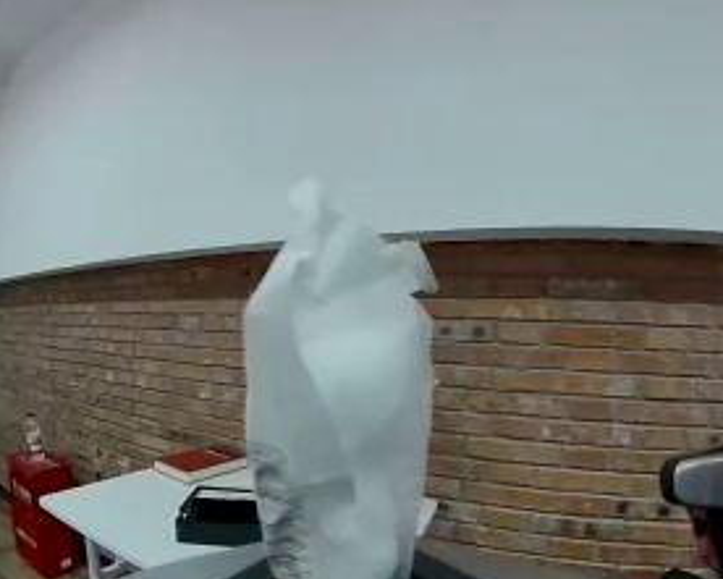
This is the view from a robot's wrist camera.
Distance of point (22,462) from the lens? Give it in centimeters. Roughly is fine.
136 centimeters
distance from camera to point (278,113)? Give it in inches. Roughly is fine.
46 inches
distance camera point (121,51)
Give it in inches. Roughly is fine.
64 inches
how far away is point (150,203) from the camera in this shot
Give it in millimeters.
1326 millimeters
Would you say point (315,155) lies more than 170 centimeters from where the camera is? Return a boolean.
false
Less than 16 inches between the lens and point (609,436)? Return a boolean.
false
